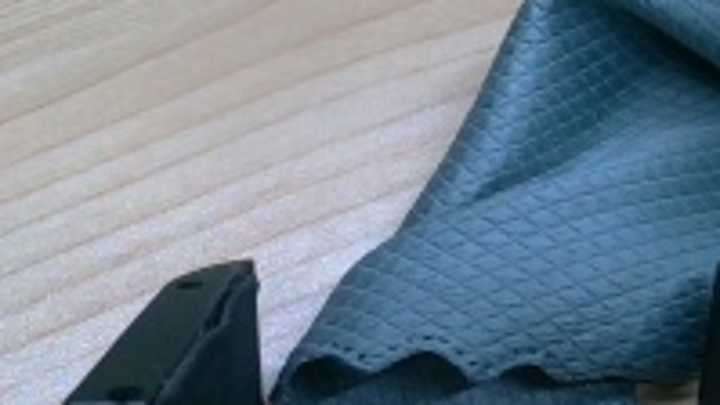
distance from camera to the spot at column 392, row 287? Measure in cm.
Somewhere near 9.1 centimeters.

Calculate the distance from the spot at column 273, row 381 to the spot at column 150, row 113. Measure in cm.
approx 6.1 centimeters

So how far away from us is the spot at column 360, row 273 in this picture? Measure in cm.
Roughly 9.4 centimeters from the viewpoint.

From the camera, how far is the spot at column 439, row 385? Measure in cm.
Around 9.3 centimeters.

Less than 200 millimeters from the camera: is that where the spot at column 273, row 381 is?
yes

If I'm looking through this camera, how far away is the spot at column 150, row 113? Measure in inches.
Somewhere near 5.5 inches.

